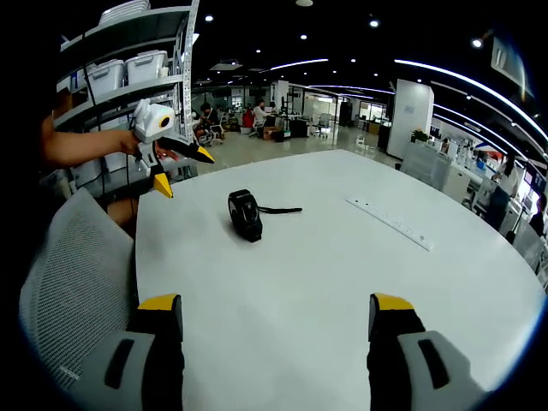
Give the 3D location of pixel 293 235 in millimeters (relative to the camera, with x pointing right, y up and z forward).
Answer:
(35, -51, 387)

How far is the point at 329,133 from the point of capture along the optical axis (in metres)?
5.115

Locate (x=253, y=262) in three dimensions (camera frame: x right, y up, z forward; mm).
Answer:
(-42, -93, 318)

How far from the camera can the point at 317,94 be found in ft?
16.768

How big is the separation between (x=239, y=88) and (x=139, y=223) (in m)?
6.345

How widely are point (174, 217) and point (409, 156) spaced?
1737mm

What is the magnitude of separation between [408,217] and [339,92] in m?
6.408

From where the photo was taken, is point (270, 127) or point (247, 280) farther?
point (270, 127)

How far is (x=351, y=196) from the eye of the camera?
0.545m

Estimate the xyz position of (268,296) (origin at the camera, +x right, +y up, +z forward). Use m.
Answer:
(-0.013, -0.132, 0.259)

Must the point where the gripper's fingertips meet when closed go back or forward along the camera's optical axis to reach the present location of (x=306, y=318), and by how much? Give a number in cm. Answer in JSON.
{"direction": "forward", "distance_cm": 10.1}

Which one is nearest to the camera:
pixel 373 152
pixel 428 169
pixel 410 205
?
pixel 410 205

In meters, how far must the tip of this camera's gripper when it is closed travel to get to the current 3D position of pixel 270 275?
0.177

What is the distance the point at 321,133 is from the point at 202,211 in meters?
5.451

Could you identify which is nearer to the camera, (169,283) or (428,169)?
(169,283)

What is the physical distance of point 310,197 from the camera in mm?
529

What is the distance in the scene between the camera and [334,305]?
0.800ft

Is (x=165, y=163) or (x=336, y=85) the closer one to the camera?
(x=165, y=163)

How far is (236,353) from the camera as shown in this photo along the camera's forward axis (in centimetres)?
17.8

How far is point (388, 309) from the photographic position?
0.271ft

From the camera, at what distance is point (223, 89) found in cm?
488.3

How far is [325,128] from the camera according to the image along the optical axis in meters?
5.087

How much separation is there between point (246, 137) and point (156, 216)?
491.9cm

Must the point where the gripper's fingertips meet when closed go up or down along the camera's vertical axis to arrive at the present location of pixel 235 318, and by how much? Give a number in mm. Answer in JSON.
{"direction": "down", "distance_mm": 93}

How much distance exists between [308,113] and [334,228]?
582.8 centimetres

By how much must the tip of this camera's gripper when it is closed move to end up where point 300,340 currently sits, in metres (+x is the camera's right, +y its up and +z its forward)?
(0.027, -0.112, 0.072)

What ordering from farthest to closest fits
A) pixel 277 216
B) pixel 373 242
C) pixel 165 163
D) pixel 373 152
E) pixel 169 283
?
pixel 373 152 > pixel 165 163 > pixel 277 216 > pixel 373 242 > pixel 169 283
